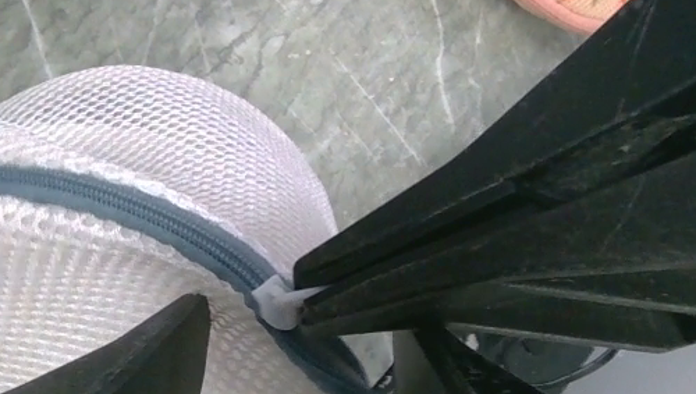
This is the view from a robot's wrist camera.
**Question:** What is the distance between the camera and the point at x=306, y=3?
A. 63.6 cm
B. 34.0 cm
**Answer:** B. 34.0 cm

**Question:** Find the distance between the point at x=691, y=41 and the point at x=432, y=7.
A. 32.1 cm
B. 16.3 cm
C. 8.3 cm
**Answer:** A. 32.1 cm

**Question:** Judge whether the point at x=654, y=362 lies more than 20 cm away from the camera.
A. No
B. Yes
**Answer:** B. Yes

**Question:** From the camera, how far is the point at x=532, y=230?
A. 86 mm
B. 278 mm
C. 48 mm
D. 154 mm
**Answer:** A. 86 mm

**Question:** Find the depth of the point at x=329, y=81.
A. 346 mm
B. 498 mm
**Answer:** A. 346 mm

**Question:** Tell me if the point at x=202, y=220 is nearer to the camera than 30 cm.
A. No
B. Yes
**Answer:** B. Yes

